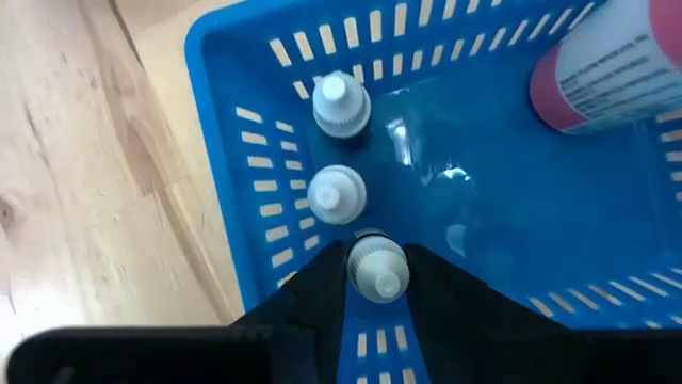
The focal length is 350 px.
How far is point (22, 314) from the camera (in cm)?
15.0
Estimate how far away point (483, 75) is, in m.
0.131
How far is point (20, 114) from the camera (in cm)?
14.9
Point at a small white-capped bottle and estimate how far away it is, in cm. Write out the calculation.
Pixel: (342, 105)
Edges: (341, 72), (341, 138)
Size in the image = 138 - 72 = 66 px
Physical size: about 1.8 cm
Distance from the camera = focal length * physical size / size in the image = 350 * 1.8 / 66 = 9.5 cm
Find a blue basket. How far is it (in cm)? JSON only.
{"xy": [565, 201], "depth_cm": 13.0}
